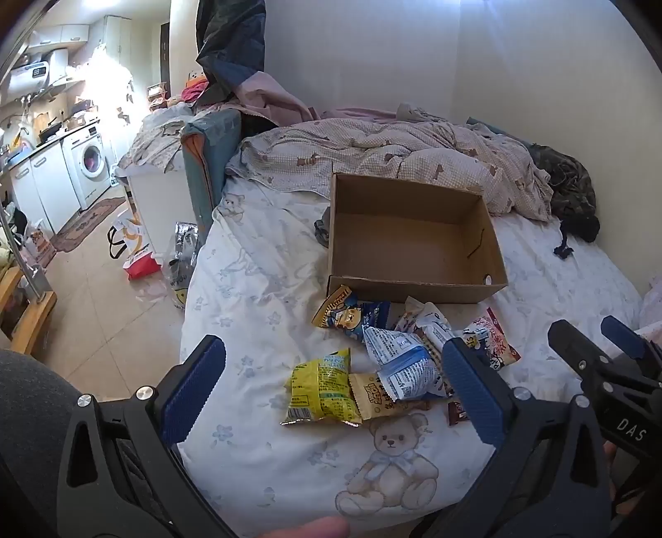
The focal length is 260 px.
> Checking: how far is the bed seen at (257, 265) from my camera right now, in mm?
It's about 431 mm away.
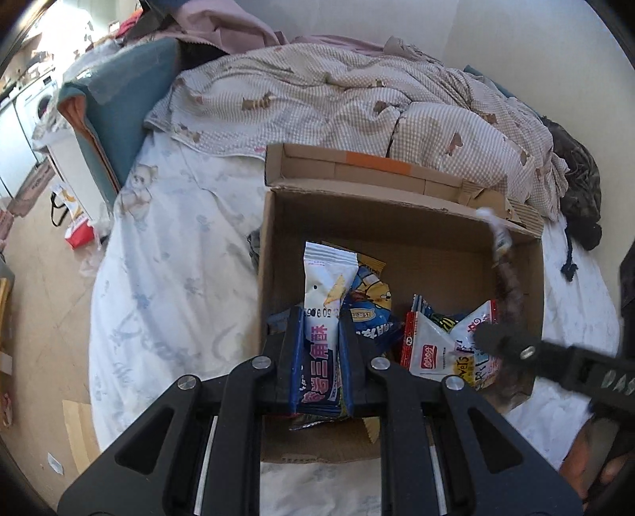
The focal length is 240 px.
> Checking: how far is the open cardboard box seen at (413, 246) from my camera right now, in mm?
It's about 261 mm away.
